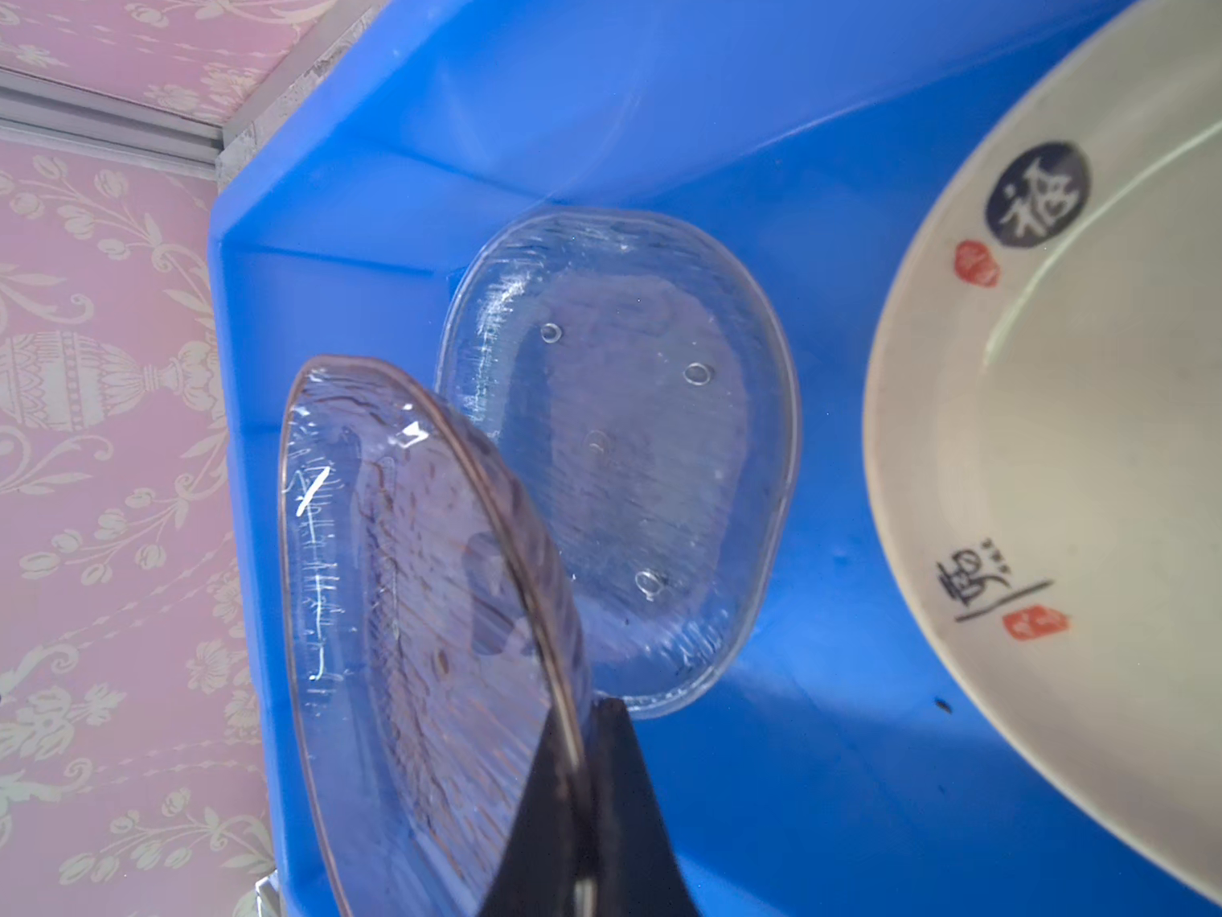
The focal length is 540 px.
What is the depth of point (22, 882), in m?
0.459
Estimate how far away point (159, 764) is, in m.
0.527
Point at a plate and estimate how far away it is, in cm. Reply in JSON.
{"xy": [1110, 388], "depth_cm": 10.4}
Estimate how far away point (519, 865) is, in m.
0.061
